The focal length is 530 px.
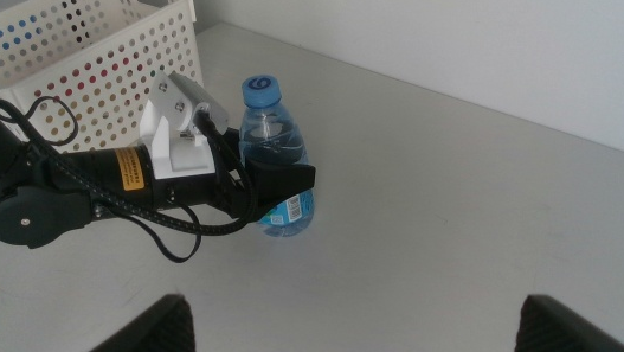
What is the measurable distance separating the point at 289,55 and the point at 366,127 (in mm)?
239

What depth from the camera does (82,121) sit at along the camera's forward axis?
0.599 metres

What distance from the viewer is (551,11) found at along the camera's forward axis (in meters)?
0.588

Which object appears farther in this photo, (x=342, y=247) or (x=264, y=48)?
(x=264, y=48)

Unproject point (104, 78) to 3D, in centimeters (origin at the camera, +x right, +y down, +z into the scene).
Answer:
(-23.1, -10.8, 60.6)

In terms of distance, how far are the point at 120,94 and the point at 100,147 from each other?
6.8 centimetres

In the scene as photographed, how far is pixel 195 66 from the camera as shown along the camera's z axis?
73.8 centimetres

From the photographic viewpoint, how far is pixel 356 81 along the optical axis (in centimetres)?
77.4

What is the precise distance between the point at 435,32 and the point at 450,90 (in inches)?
3.26

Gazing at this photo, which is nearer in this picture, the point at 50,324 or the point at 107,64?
the point at 50,324

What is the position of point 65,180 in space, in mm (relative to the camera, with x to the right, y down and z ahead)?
(-176, 4, 386)

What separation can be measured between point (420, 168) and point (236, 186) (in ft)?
0.841

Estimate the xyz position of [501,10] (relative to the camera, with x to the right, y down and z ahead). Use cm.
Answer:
(21.9, -19.1, 62.2)

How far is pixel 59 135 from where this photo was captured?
1.900 ft

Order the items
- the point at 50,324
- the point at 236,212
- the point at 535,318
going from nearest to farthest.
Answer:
the point at 535,318, the point at 236,212, the point at 50,324

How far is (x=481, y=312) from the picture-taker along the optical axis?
452mm

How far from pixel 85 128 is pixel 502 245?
46.3 centimetres

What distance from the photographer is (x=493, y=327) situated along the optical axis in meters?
0.440

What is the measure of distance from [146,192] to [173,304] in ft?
1.058

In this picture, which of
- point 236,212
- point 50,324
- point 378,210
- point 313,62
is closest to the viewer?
point 236,212

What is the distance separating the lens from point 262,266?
51.0 centimetres

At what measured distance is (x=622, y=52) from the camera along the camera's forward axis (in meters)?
0.567

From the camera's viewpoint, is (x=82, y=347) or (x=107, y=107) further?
(x=107, y=107)
